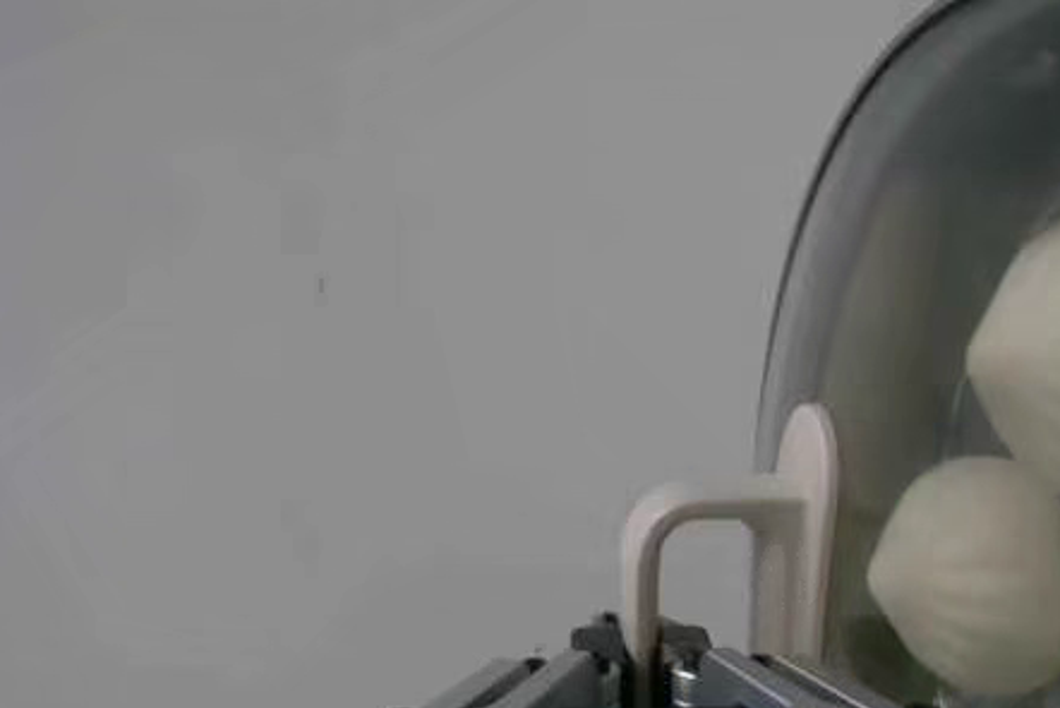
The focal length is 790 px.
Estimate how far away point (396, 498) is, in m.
0.51
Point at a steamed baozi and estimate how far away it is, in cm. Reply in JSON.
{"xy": [974, 577], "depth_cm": 23.8}
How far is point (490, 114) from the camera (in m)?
0.47
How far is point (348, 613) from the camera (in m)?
0.52
